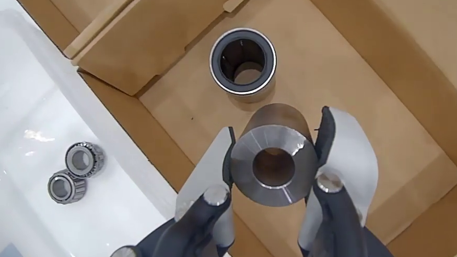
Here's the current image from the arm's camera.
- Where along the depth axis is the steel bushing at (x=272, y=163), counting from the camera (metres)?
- 0.114 metres.
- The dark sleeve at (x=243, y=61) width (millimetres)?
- 51 millimetres.
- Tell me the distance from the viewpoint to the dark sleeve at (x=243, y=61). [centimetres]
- 22.8 centimetres.
